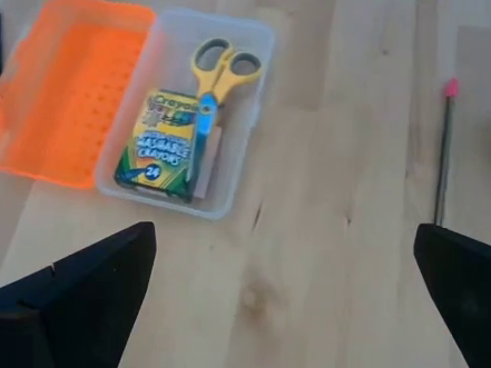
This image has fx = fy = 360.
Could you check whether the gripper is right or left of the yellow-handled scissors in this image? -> right
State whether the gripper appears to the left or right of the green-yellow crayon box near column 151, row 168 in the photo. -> right
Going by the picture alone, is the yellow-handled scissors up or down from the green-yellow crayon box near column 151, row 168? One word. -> up
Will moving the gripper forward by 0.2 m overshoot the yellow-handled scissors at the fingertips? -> no
